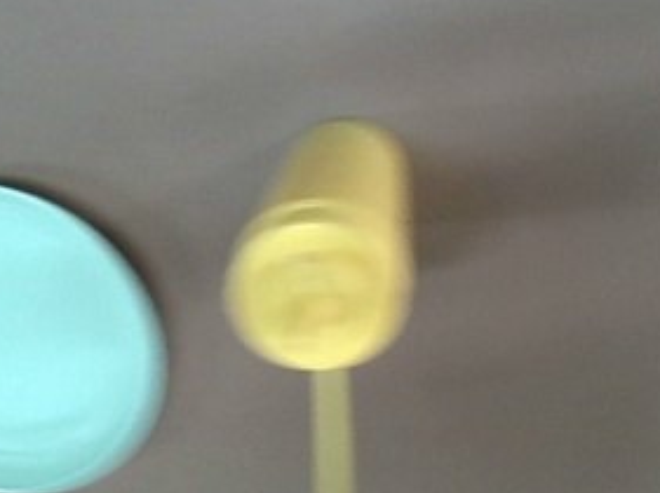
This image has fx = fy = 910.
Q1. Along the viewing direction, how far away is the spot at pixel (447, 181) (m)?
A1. ~0.490 m

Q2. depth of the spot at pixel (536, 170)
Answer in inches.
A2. ~19.0 in

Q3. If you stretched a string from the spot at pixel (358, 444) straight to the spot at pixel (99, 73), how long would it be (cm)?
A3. ~26.4 cm

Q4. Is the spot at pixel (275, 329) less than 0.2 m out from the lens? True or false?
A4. False

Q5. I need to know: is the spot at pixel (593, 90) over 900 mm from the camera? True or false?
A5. False

